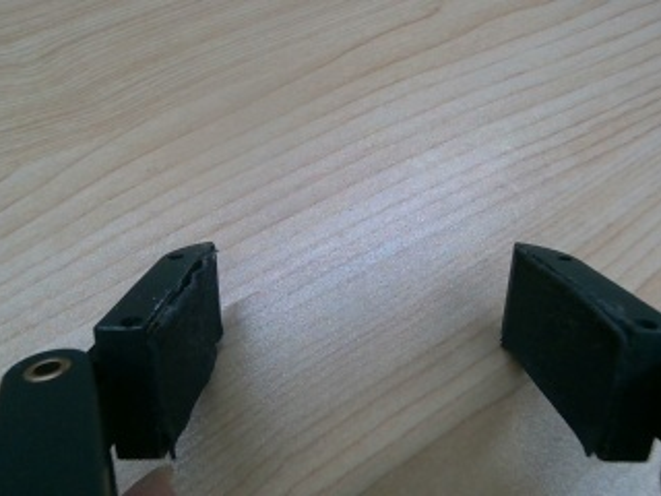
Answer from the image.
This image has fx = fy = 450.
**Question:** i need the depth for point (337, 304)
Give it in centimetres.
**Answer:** ~11.0 cm

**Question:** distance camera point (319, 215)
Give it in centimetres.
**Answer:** ~12.2 cm

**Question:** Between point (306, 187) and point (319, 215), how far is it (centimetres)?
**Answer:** ~1.0 cm

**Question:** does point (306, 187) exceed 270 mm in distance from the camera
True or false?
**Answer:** False

